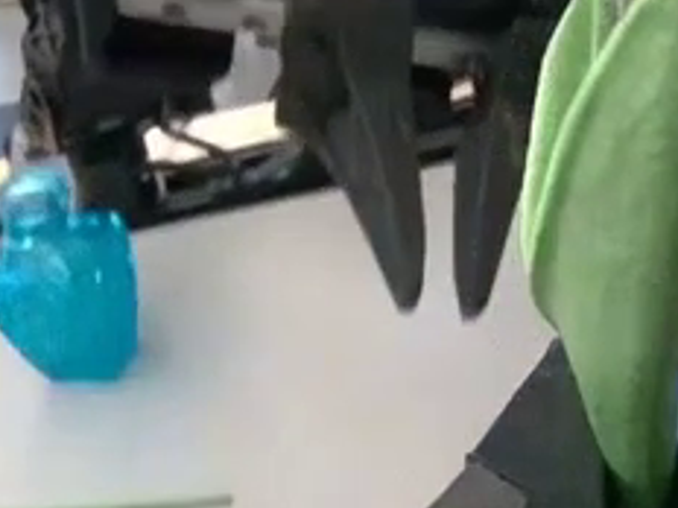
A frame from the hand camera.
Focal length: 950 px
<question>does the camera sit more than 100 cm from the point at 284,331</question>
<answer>No.</answer>
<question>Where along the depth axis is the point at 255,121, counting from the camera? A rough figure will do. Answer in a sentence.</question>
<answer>The camera is 85 cm from the point at 255,121.</answer>
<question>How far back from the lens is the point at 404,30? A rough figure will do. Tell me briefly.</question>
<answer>About 24 cm from the camera.</answer>
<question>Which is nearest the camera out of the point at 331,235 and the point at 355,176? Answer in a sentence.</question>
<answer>I'd say the point at 355,176.</answer>
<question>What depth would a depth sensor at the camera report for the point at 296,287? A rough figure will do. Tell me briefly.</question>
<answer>Looks like 66 cm.</answer>
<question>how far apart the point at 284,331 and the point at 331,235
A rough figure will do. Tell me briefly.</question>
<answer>Best guess: 10 cm.</answer>
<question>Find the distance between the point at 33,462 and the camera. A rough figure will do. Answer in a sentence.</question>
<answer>I'd estimate 57 cm.</answer>
